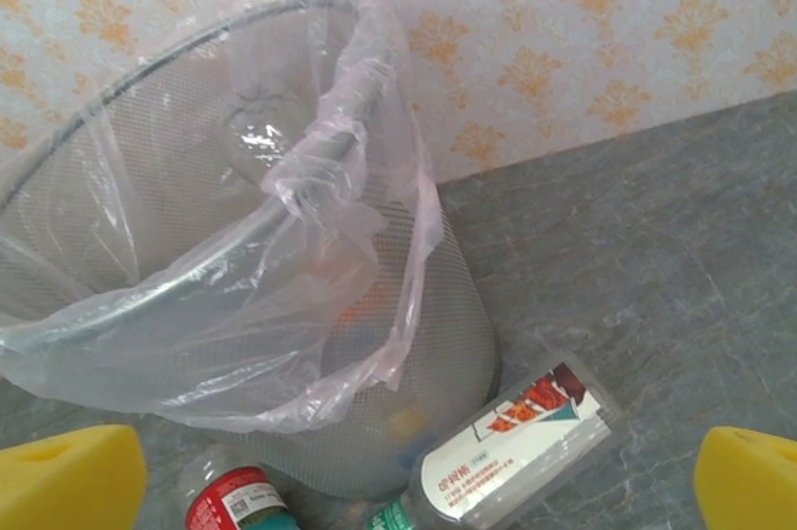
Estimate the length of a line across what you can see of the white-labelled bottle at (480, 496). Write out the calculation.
True span ≈ 6.4 cm
Opposite edges: (441, 445), (505, 528)
Span in pixels = √((505 − 441)² + (528 − 445)²) = 105 px
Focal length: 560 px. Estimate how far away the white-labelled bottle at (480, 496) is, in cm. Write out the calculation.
Distance from the camera = focal length × true span / span in pixels = 560 × 6.4 / 105 = 34.1 cm
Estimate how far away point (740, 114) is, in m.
0.52
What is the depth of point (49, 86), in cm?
57.6
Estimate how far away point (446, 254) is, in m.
0.35
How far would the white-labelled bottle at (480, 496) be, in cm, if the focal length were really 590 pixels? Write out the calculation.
Distance from the camera = focal length × true span / span in pixels = 590 × 6.4 / 105 = 36.0 cm
